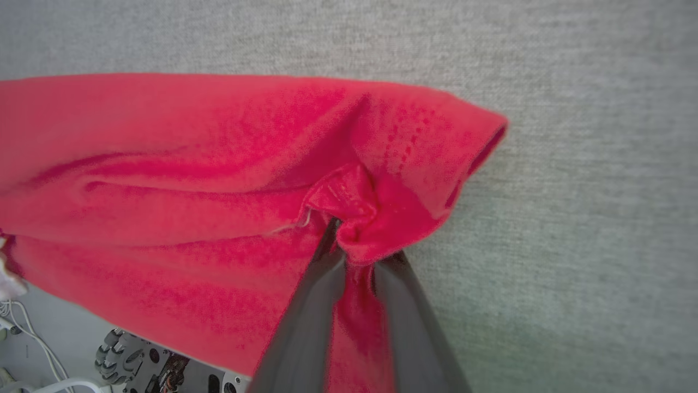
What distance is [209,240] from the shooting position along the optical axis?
11.5 cm

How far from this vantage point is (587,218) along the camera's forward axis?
0.076m

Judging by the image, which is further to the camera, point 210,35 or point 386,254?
point 210,35

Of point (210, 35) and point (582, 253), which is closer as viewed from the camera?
point (582, 253)

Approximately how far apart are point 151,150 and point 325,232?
3.29 inches

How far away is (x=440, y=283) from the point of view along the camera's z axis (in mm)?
94

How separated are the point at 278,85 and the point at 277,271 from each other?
2.77 inches

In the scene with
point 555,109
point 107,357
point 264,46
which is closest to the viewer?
point 555,109

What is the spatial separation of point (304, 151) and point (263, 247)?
45mm

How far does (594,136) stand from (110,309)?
22.6 cm

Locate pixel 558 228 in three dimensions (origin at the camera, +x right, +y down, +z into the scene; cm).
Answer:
(6.3, 1.0, 7.9)

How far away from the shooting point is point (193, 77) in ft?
0.367

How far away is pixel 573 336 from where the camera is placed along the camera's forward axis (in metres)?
0.083

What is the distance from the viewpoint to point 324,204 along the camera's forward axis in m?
0.095

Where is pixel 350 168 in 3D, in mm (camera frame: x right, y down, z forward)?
(1, -9, 92)

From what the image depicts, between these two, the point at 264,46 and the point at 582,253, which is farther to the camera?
the point at 264,46

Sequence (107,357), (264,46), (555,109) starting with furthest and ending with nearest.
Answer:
1. (107,357)
2. (264,46)
3. (555,109)

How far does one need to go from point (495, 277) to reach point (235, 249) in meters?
0.099

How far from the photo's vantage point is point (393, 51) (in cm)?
8.7

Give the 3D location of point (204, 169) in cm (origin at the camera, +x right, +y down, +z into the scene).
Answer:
(-5.7, -1.0, 10.6)

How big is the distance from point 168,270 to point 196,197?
46 millimetres

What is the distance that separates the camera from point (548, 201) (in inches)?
3.11

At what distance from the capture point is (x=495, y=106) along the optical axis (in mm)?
80
